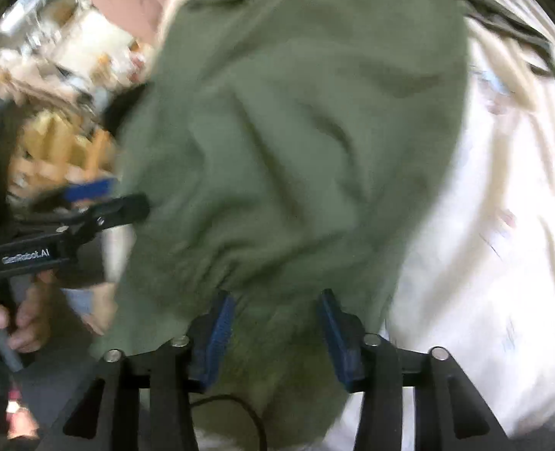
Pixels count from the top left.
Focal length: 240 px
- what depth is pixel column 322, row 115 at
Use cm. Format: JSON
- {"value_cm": 12.9}
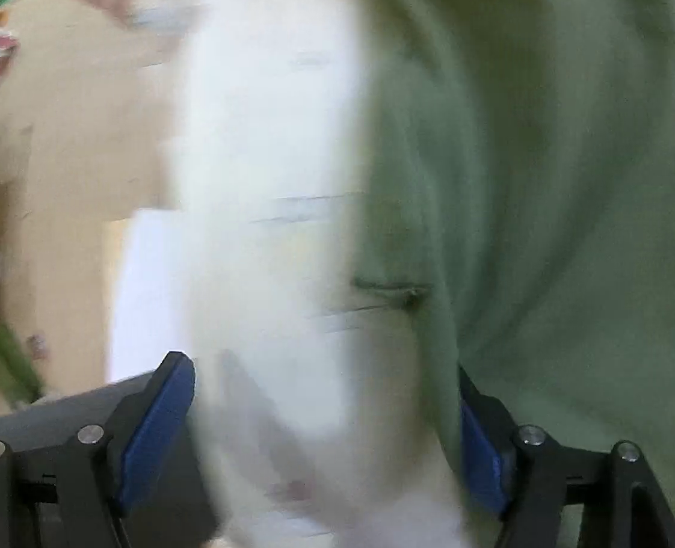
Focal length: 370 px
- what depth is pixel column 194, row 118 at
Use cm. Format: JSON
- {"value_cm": 13.1}
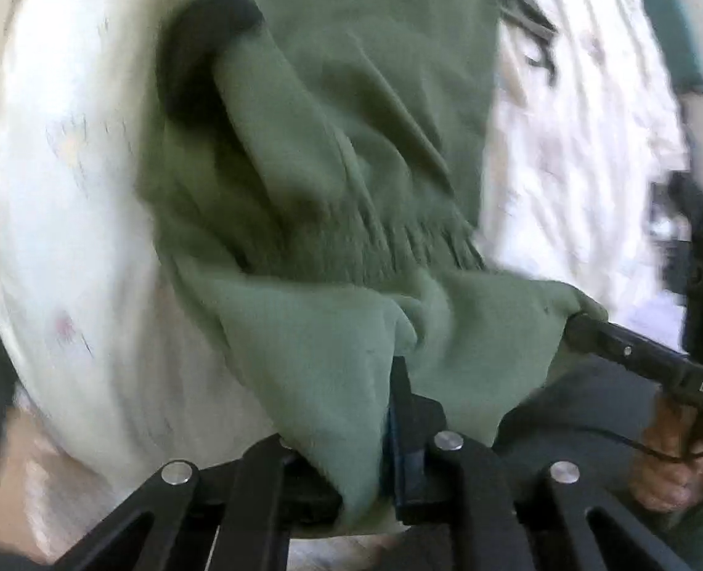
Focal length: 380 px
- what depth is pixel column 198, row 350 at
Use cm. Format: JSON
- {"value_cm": 21.5}
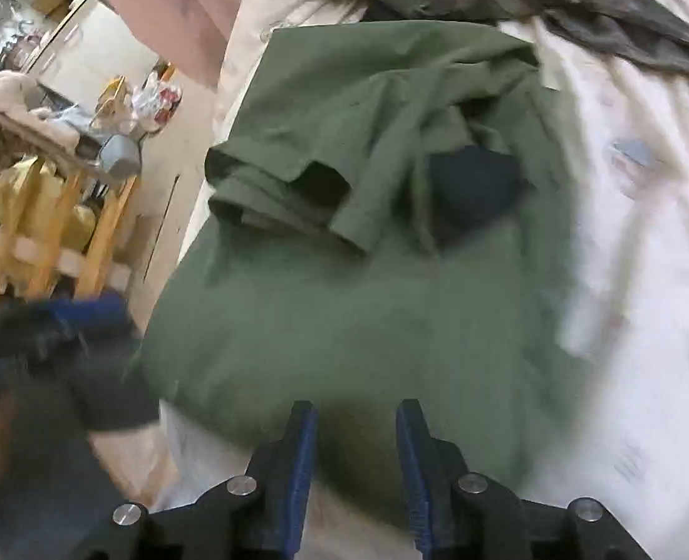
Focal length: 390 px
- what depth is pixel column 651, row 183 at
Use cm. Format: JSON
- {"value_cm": 20.6}
